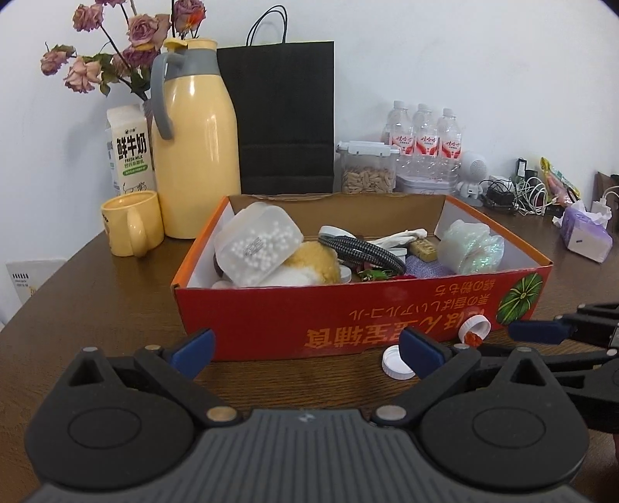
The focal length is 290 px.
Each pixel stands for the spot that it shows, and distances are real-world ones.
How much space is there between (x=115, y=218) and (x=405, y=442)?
420 mm

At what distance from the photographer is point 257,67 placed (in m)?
0.443

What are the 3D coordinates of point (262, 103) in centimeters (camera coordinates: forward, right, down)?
(47.3, -8.2, -28.3)

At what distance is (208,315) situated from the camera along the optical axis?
18.3 cm

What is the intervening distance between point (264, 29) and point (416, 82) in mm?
365

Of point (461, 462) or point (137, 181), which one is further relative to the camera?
point (137, 181)

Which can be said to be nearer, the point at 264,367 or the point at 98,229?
the point at 264,367

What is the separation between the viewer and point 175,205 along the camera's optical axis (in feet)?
1.295

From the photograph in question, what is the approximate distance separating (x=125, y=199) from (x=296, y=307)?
0.389 meters

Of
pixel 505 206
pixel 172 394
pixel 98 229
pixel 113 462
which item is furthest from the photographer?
pixel 98 229

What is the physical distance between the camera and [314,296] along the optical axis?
182 millimetres

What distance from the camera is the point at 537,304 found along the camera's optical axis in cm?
26.1

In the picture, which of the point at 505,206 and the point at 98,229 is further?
the point at 98,229

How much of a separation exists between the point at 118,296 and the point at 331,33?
0.640 meters

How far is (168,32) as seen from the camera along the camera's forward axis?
0.344 m

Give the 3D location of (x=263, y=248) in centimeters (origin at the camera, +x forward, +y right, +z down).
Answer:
(21.3, -3.3, -0.7)

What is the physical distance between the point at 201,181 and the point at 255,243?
233 mm

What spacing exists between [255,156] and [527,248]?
46.5cm

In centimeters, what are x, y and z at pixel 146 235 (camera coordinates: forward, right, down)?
(34.2, -21.5, -3.1)

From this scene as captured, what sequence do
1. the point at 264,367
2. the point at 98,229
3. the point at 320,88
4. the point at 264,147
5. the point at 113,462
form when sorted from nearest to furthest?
the point at 113,462 → the point at 264,367 → the point at 320,88 → the point at 264,147 → the point at 98,229

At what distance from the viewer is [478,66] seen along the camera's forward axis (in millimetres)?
522

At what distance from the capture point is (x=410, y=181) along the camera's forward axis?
531 mm

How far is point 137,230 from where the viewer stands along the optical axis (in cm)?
32.6
